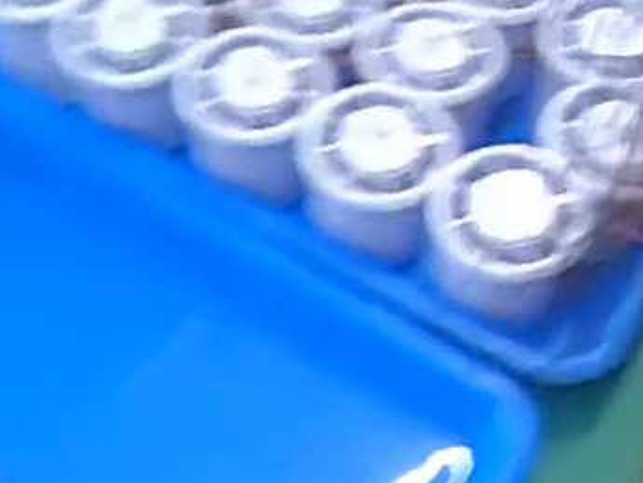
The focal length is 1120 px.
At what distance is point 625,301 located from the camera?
16.71 inches

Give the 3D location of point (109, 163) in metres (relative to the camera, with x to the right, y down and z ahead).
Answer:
(-0.087, -0.032, 0.472)

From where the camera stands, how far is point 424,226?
0.420m

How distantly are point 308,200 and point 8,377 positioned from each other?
14.9 centimetres

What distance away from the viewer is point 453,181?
416mm

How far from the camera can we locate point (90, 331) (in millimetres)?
463

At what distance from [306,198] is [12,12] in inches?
5.58

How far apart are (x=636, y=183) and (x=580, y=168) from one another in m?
0.022

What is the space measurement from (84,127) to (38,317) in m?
0.083

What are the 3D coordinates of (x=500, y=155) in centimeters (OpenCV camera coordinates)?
(6.7, -3.2, 42.2)

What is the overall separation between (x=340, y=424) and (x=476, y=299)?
0.077m

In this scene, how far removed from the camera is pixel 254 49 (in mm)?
452

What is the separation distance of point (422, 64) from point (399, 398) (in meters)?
0.135

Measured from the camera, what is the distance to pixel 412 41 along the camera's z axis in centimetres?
46.2

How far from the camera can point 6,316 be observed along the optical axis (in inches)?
18.31

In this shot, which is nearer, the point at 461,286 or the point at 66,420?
the point at 461,286

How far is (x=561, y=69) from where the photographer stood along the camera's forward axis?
45.4 cm

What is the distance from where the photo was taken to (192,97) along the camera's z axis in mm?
441

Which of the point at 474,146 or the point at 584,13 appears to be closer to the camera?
the point at 474,146

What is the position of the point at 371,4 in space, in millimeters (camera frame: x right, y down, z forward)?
(22, -99, 480)

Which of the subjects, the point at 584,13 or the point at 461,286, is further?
the point at 584,13
